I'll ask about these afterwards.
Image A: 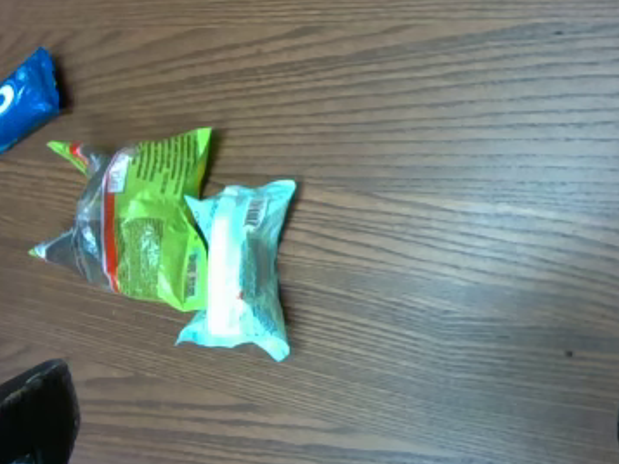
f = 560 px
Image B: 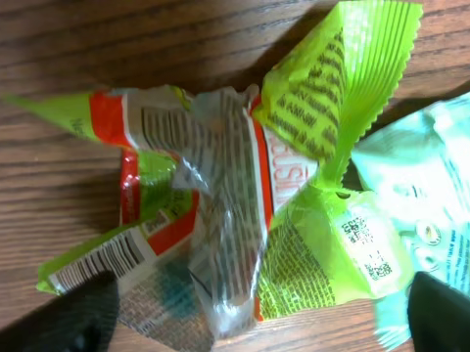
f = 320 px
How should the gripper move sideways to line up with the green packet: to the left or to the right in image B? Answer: right
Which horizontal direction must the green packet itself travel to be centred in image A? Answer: right
